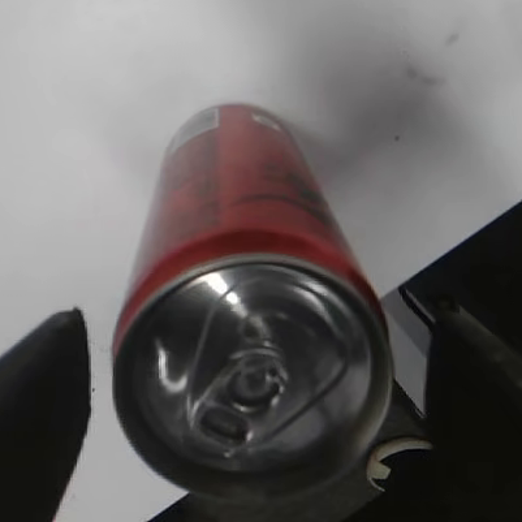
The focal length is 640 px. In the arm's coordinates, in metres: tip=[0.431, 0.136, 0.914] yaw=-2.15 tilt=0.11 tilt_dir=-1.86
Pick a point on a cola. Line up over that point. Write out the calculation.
Cola: pixel (244, 289)
Where the gripper would land: (257, 359)
Gap right in the image ≈ -0.003 m
Gap up in the image ≈ 0.014 m
Image right, in the arm's axes = (cos(yaw), sin(yaw)) = (cos(-2.15), sin(-2.15)) = (-0.547, -0.837)
Image up, in the arm's axes = (-sin(yaw), cos(yaw)) = (0.837, -0.547)
Move = gap right · image right + gap up · image up = -0.003 · (-0.547, -0.837) + 0.014 · (0.837, -0.547) = (0.013, -0.005) m
Target = tip + move = (0.431, 0.136) + (0.013, -0.005) = (0.444, 0.131) m
Length of the move = √(0.013² + (-0.005)²) = 0.014 m
Lined up already (within 0.02 m)? 0.014 < 0.02, so yes
